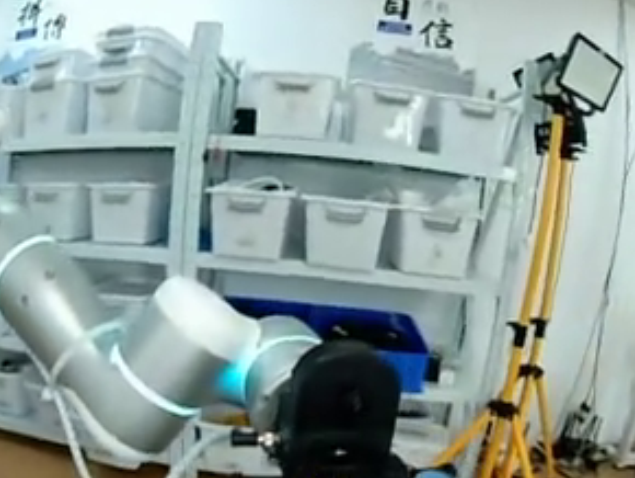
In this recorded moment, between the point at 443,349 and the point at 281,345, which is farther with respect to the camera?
the point at 443,349

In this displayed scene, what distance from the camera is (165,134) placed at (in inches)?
61.79

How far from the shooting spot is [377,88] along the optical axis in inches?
61.75

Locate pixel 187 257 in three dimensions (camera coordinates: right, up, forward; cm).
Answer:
(-46.5, -5.7, 160.9)

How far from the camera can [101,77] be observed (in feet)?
5.098

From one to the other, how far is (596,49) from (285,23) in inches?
54.82

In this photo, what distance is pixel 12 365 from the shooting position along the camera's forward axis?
184.0 centimetres

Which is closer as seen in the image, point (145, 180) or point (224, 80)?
point (224, 80)

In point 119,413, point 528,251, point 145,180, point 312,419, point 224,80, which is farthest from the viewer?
point 145,180

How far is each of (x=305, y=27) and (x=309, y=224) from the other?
3.645 feet

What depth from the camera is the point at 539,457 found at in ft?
6.512

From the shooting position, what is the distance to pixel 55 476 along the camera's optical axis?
4.965 feet

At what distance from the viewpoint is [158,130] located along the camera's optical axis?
174.6cm

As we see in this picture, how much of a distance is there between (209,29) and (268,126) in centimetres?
43.6

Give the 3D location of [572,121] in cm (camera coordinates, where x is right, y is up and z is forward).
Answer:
(93.8, 47.6, 151.2)

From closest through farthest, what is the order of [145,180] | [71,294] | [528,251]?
[71,294] → [528,251] → [145,180]

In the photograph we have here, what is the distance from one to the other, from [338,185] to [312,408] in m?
1.732

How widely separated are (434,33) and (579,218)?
1.153 meters

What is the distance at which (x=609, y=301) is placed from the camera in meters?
2.125

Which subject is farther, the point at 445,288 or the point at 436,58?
the point at 436,58

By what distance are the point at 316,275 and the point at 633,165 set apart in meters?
1.866

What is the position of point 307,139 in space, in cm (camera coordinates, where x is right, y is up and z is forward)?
(-3.5, 34.9, 159.1)

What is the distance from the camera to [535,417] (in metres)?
2.091
